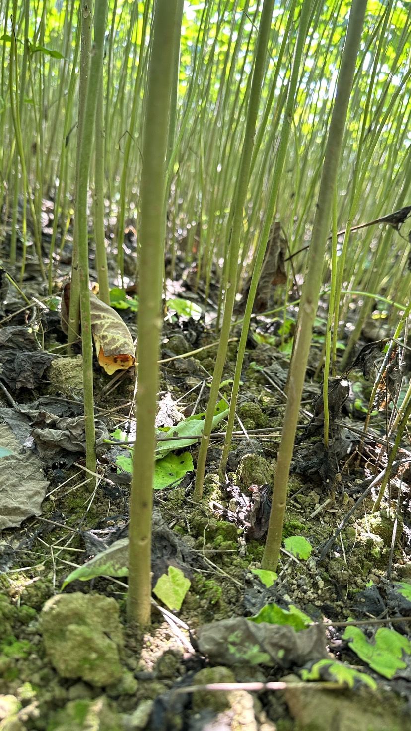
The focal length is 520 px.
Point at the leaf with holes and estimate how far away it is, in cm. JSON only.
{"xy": [103, 563], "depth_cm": 37.3}
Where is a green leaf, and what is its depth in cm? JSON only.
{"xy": [338, 674], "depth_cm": 30.7}
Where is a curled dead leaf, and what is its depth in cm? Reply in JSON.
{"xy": [105, 334], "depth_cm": 61.9}
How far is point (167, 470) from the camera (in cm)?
53.1
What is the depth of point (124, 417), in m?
0.60
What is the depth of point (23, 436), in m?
0.53
